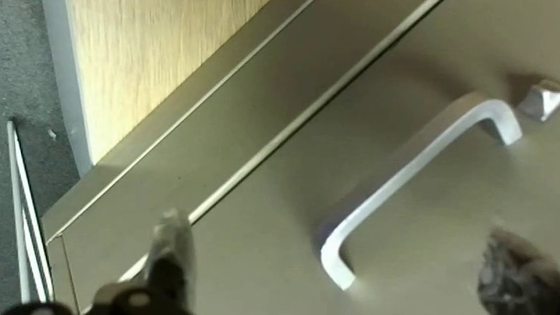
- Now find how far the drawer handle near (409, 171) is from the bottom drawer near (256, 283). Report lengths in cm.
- Roughly 8.7 centimetres.
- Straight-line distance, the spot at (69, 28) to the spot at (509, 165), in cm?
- Roughly 28.6 centimetres.
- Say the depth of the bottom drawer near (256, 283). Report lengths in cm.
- Roughly 25.4 centimetres.
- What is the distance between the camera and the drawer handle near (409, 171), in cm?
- Roughly 22.5 centimetres.
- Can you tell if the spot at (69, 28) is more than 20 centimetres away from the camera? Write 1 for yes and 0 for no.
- 1
